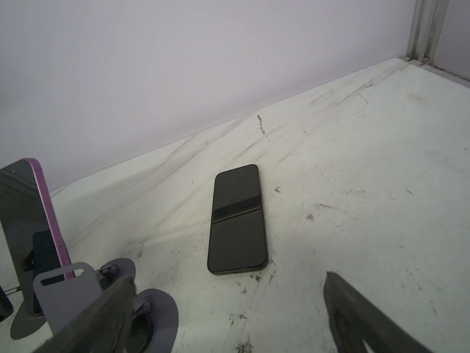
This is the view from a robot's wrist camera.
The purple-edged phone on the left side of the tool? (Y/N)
Y

